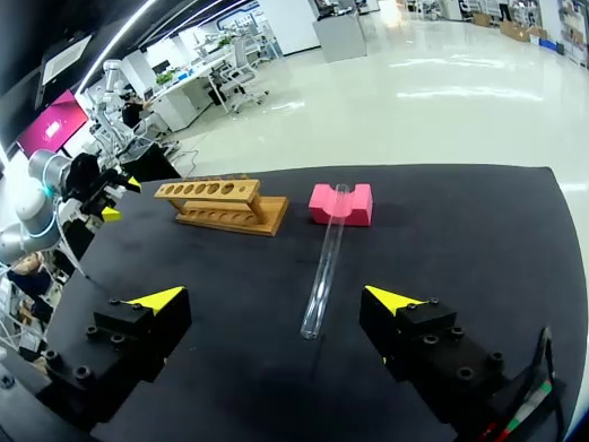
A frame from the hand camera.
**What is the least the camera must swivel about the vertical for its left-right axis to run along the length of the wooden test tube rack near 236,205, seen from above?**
15 deg.

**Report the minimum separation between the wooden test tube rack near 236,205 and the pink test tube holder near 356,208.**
5 centimeters.

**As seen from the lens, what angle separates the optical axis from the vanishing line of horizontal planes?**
47 deg.

